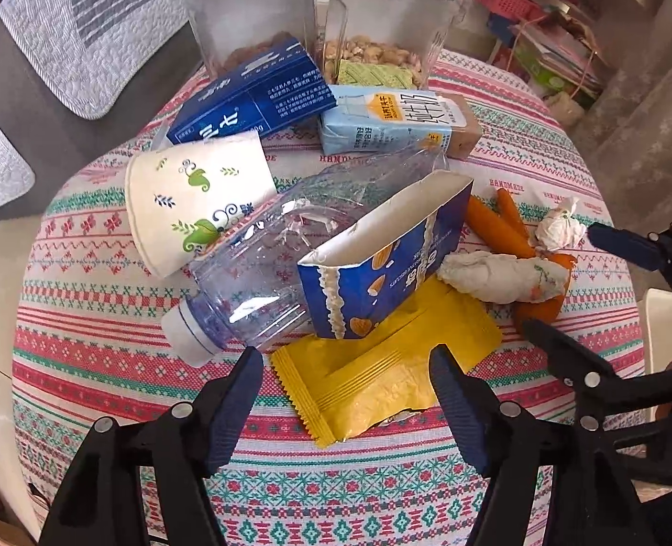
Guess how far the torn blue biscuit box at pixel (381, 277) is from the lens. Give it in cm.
about 12.1cm
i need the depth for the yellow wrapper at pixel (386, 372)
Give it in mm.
about 143mm
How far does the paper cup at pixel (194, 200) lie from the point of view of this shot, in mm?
about 132mm
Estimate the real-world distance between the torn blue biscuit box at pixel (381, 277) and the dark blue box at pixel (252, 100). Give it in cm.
about 12.9cm
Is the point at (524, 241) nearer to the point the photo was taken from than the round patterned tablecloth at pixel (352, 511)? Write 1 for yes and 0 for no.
0
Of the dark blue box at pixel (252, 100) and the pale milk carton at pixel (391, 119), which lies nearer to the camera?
the dark blue box
